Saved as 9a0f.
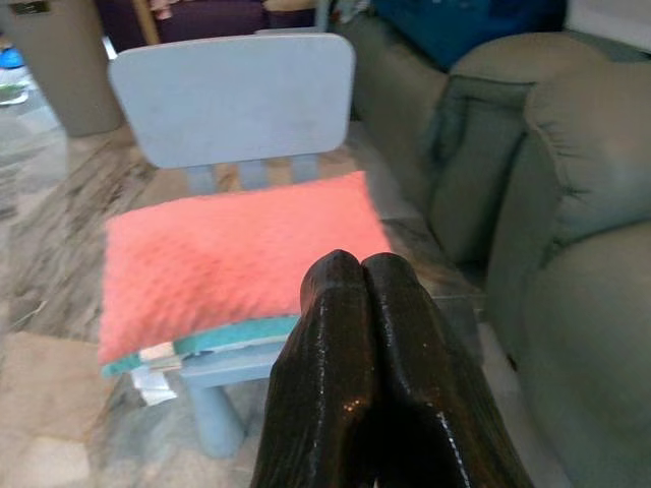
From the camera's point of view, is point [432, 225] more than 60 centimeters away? Yes
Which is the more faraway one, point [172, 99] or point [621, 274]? point [172, 99]
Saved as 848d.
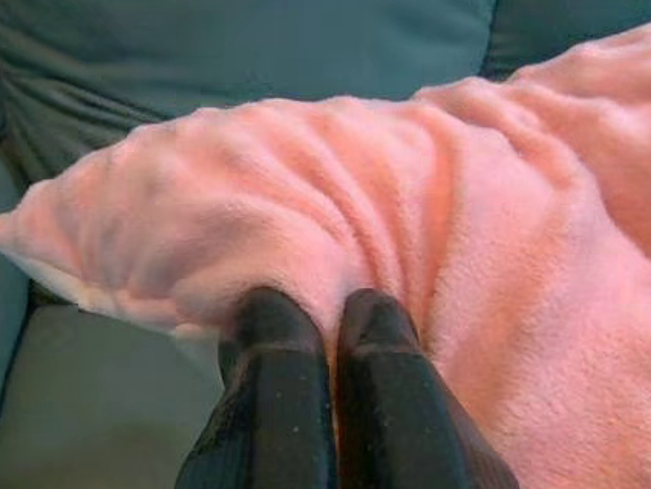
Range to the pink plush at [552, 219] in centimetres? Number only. 12.1
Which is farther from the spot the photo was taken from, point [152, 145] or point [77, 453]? point [77, 453]
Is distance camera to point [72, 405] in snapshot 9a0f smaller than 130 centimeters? Yes
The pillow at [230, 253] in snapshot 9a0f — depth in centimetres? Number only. 57.5
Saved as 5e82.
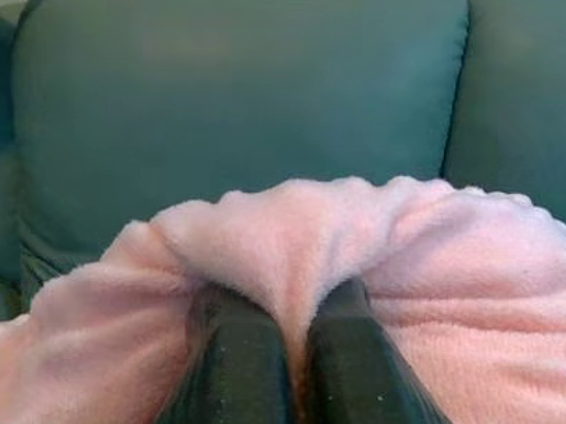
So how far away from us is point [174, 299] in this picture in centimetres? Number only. 10.4
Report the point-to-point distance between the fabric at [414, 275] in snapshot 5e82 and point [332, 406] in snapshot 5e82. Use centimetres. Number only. 5.4
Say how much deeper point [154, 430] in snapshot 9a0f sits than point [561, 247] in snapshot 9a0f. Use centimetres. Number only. 23.5
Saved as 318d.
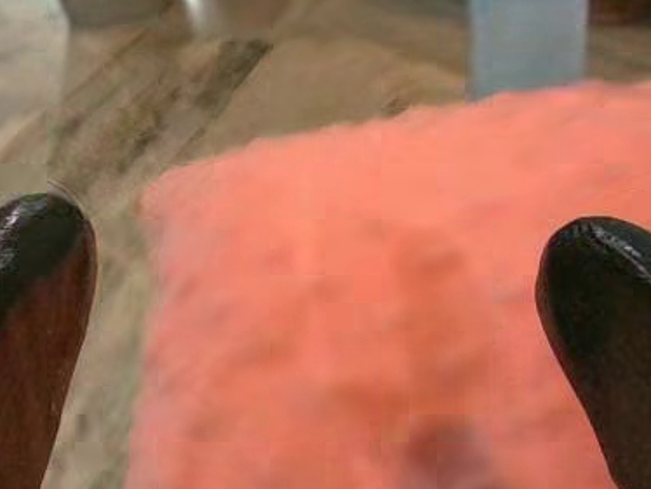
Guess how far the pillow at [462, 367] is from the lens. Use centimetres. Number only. 15.6
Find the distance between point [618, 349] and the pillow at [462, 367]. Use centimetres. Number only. 7.2
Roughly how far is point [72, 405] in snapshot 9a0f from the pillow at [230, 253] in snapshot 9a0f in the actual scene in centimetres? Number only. 62.5
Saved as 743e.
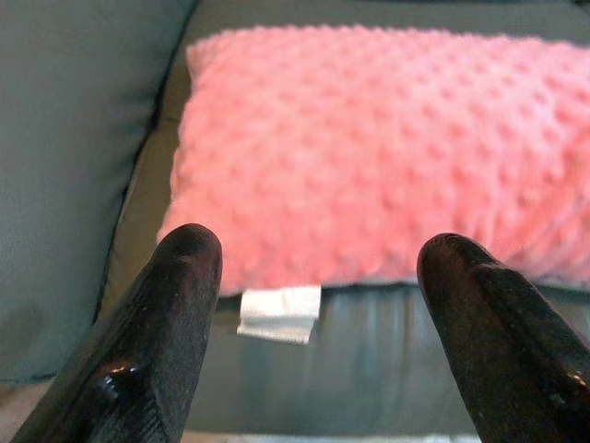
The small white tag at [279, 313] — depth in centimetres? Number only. 21.5
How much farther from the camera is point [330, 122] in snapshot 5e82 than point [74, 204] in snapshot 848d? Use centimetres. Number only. 47.4
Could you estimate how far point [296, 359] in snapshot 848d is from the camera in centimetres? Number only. 7.4
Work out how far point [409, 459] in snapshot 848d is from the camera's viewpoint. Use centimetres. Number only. 6.1
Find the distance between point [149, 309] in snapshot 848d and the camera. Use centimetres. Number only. 13.1
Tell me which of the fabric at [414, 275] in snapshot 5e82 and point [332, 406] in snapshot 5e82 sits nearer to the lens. point [332, 406] in snapshot 5e82
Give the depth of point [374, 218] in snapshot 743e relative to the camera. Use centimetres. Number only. 20.6
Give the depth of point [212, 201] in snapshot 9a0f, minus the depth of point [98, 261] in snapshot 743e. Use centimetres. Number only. 38.0
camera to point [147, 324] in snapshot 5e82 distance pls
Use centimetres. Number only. 10.3
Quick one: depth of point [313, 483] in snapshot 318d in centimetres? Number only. 15.3
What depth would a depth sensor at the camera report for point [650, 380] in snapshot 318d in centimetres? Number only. 8.1
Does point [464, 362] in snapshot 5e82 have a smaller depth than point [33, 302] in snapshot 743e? Yes
